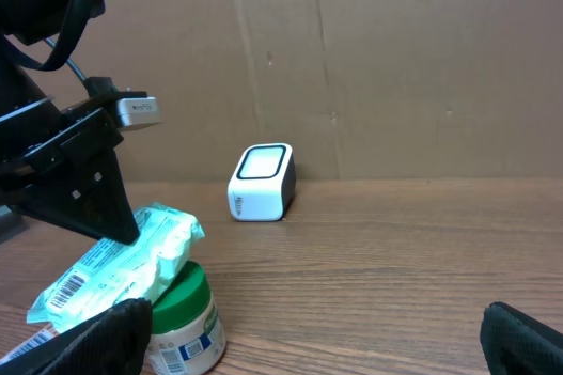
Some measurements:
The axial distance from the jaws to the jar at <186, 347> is 0.127 m.
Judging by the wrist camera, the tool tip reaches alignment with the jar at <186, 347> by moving down.
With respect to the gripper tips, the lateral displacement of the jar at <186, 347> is 0.106 m left.
